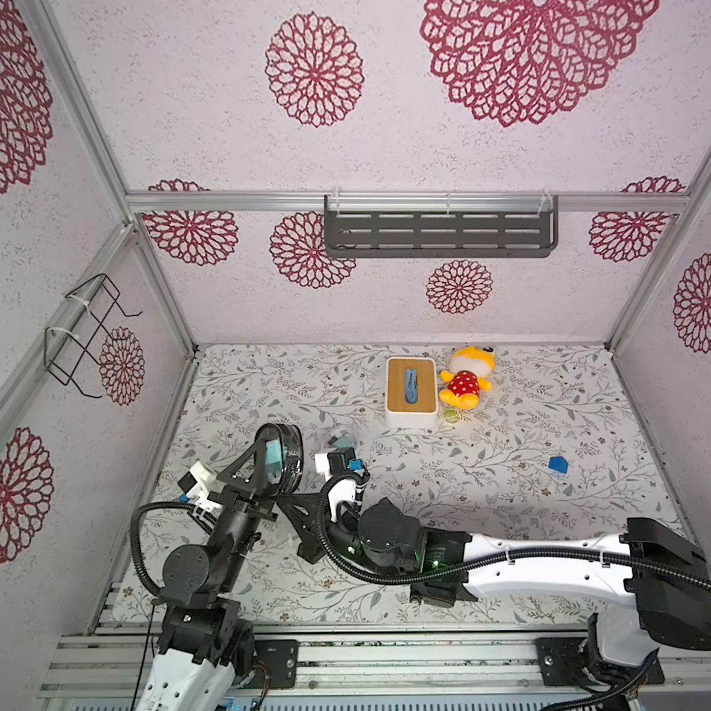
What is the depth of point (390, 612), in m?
0.810
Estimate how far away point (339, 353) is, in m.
1.218
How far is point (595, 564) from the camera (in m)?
0.455
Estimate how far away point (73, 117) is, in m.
0.799
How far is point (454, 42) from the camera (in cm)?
75.3
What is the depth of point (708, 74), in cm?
78.8
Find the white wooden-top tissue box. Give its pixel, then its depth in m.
(412, 382), 1.111 m
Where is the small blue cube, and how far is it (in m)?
(558, 463), 1.007 m
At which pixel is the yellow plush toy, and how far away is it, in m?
(466, 378), 1.084 m
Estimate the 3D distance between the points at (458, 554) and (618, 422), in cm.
73.0
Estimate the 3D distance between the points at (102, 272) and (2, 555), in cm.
50.2
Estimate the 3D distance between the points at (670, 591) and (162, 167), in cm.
107.3
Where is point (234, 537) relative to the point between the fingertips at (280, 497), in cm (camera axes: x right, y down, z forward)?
-5.6, 4.7, -3.5
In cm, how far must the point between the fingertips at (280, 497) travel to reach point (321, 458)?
11.3
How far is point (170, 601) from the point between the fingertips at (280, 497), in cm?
18.6
